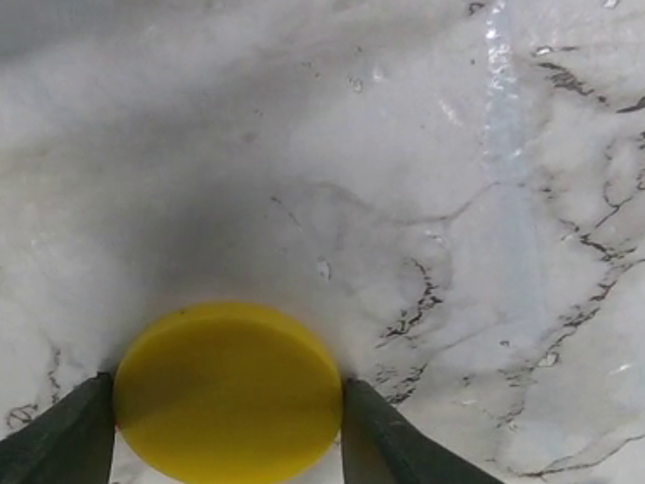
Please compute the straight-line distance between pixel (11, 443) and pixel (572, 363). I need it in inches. It comes to 4.5 inches.
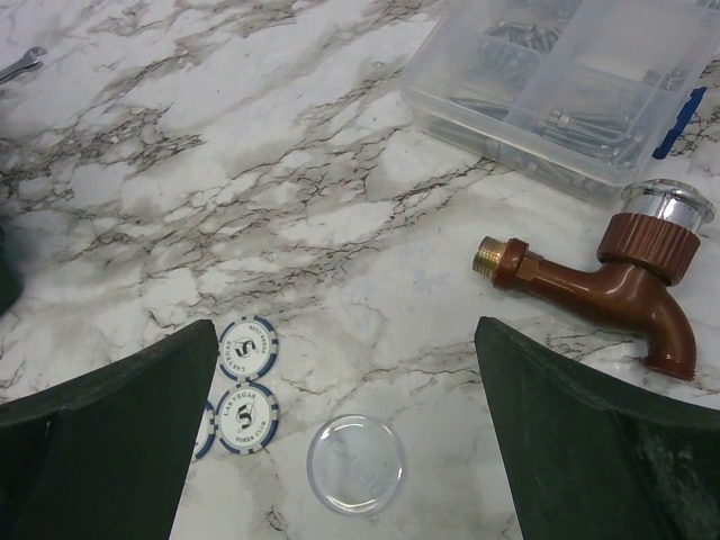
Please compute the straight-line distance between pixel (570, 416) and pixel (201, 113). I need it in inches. It comes to 13.6 inches.
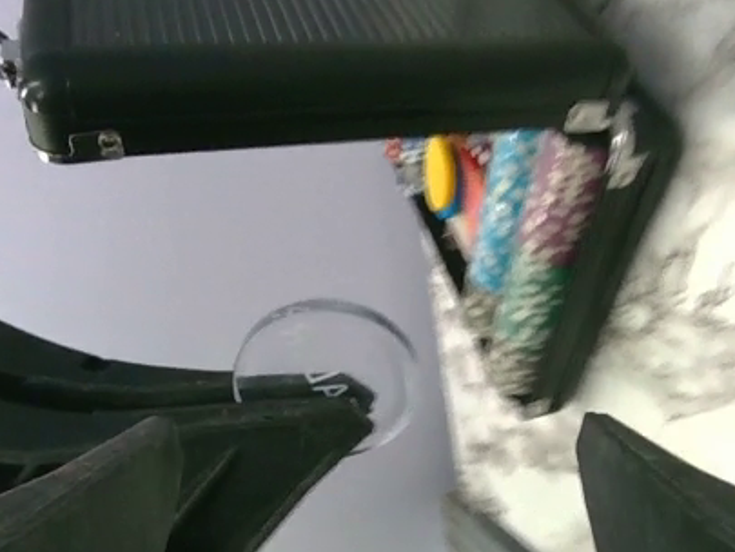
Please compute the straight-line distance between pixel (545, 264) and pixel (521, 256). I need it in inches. It comes to 0.6 inches.
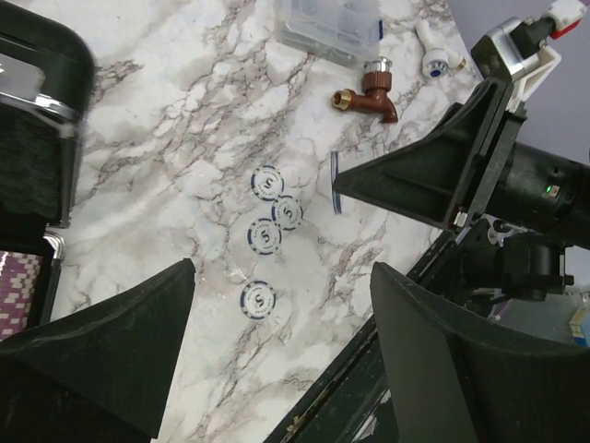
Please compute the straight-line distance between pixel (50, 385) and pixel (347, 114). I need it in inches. It comes to 18.2 inches.
